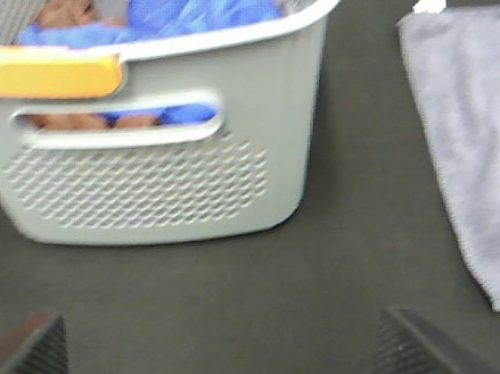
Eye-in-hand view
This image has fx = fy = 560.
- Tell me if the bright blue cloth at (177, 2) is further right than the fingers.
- no
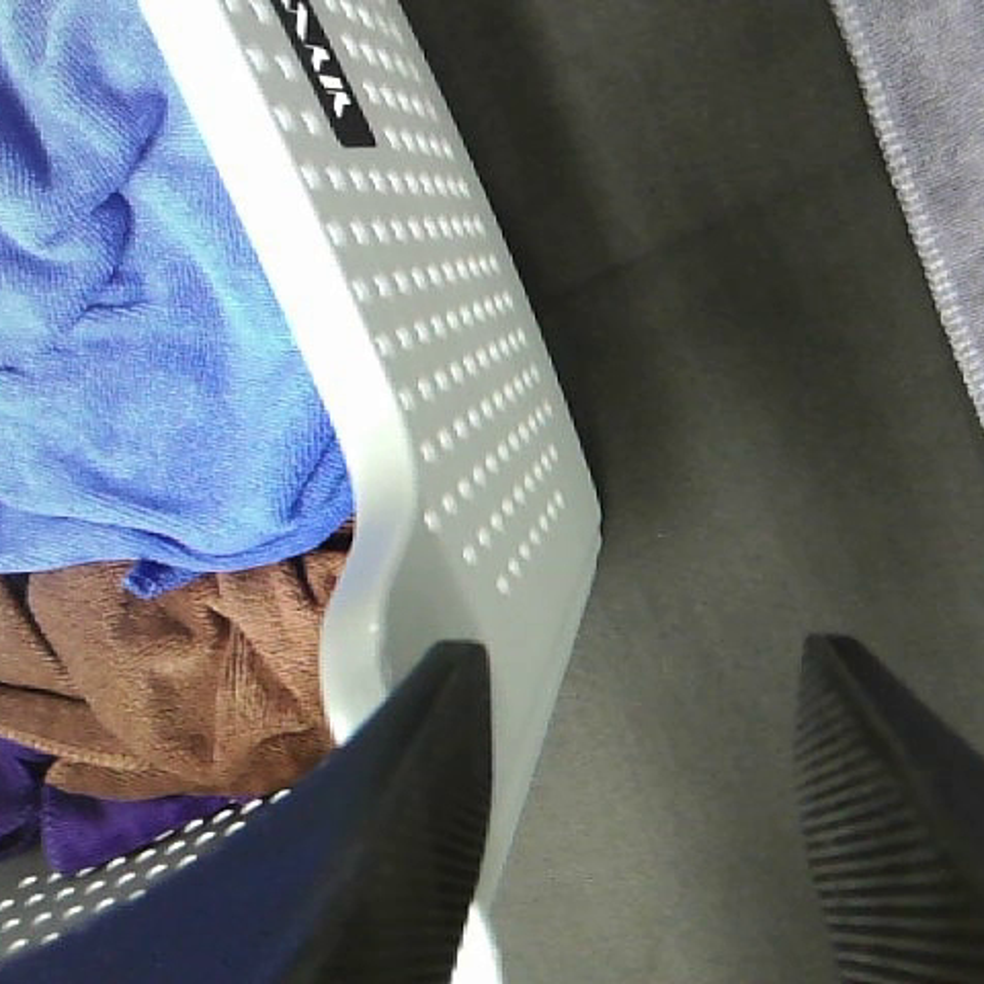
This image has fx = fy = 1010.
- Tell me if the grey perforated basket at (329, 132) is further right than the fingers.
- no
